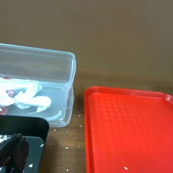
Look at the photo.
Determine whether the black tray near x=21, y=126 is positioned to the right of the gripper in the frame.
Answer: No
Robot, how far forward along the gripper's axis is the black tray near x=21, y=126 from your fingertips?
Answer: Around 14.9 centimeters
